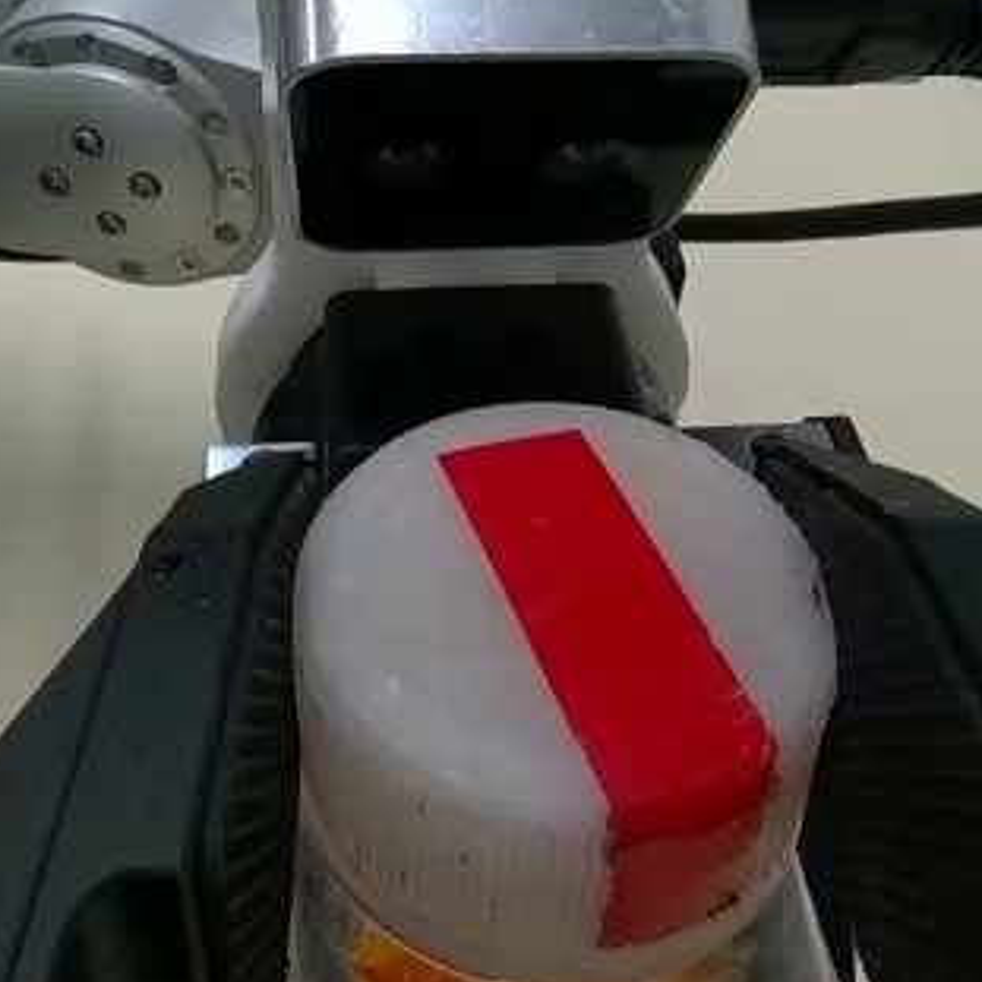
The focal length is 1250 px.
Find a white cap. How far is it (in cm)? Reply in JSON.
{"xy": [566, 642], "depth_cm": 7.8}
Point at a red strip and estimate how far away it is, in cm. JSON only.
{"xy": [664, 721], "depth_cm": 7.4}
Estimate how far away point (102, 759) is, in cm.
6.5
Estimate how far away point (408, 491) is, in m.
0.09
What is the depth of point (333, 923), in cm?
8.8
